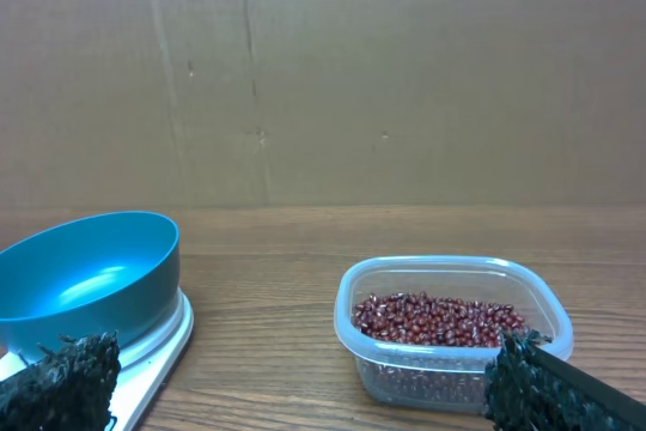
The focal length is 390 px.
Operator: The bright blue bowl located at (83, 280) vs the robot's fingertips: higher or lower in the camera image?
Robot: Higher.
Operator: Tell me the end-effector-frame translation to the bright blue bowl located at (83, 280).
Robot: 9.2 inches to the left; 6.1 inches down; 10.1 inches forward.
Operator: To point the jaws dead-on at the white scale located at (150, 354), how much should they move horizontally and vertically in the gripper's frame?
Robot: 5.4 inches to the left; 6.8 inches down.
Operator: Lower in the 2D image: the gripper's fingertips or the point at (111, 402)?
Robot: The point at (111, 402).
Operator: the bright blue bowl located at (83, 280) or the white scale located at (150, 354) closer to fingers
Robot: The white scale.
